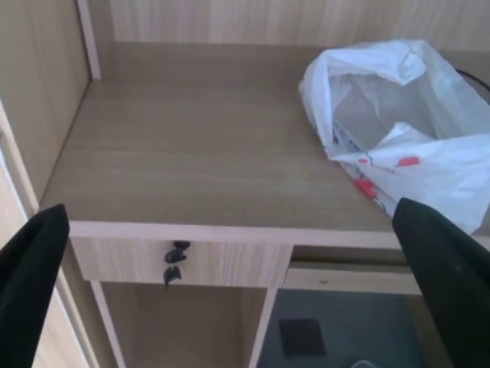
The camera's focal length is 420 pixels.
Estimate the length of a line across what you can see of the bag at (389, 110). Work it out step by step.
Physical span ≈ 28.1 cm
Edge pixels: (329, 50), (487, 208)
Apparent span = √((487 − 329)² + (208 − 50)²) = 223 px
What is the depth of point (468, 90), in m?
0.605
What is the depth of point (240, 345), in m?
1.026
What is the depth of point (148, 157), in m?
0.583
